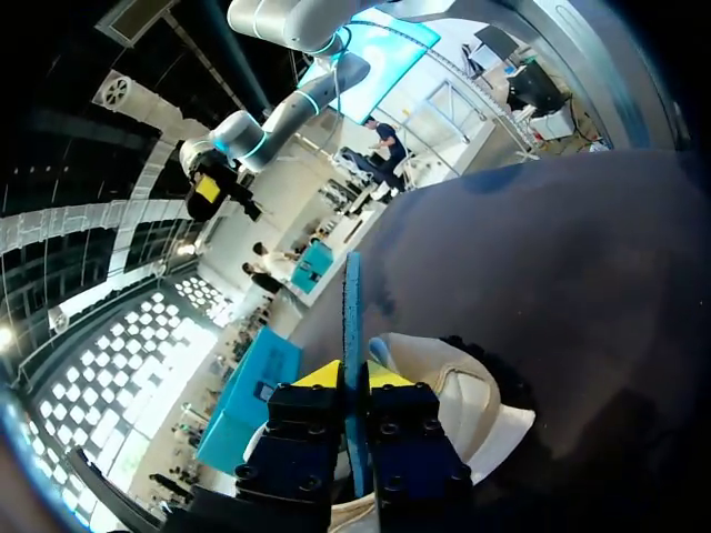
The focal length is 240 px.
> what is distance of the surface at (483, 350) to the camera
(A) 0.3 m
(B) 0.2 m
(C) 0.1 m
B
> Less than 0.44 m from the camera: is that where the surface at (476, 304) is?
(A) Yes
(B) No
A
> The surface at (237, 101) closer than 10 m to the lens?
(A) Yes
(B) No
A
